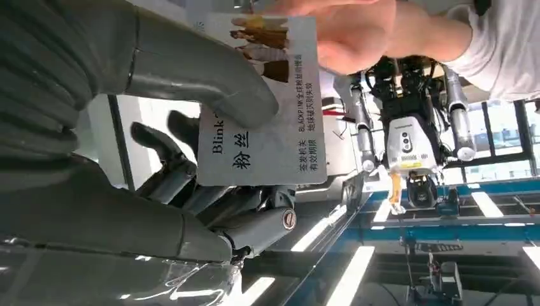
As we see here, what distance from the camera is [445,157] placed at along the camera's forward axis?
6.041 feet
